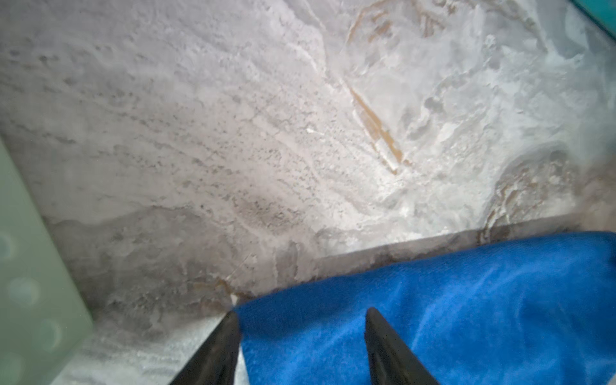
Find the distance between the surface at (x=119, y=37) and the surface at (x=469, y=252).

21.0 centimeters

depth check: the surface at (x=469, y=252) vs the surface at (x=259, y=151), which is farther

the surface at (x=469, y=252)

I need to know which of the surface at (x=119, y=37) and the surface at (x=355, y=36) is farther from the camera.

the surface at (x=355, y=36)

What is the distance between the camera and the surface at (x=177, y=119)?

9.4 centimeters

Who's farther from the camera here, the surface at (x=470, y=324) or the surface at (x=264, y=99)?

the surface at (x=470, y=324)

